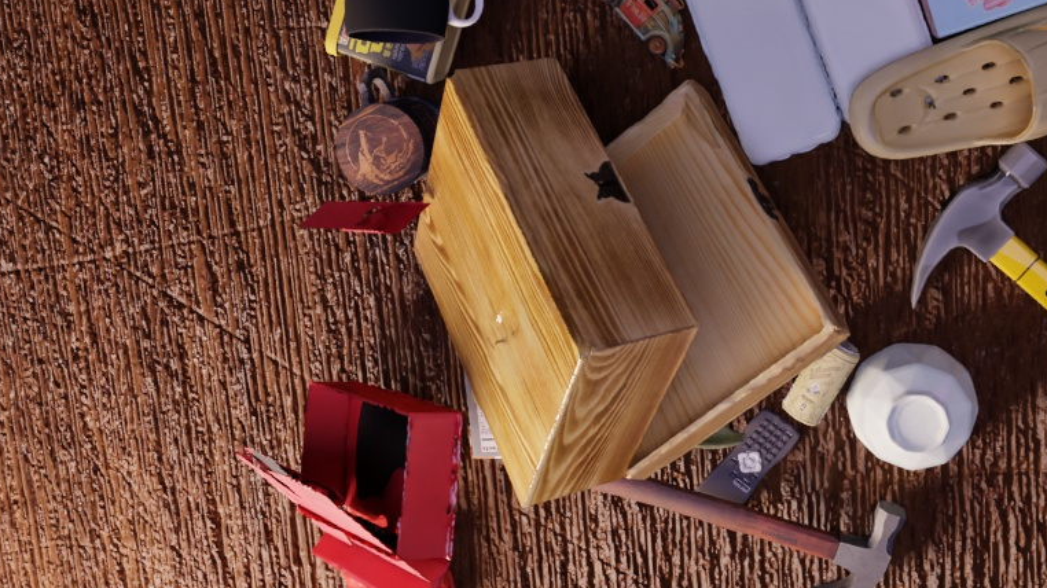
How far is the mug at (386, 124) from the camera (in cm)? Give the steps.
Opposite edges: (415, 97), (368, 195)
True size ≈ 9.9 cm
Size in the image = sqrt((415 - 368)^2 + (195 - 97)^2) = 109 px
Focal length ≈ 1260 px
Depth = focal length * true size / size in the image = 1260 * 9.9 / 109 = 114.4 cm
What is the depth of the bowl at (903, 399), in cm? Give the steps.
Opposite edges: (846, 406), (978, 406)
True size ≈ 11.8 cm
Size in the image = 978 - 846 = 132 px
Depth = focal length * true size / size in the image = 1260 * 11.8 / 132 = 112.6 cm
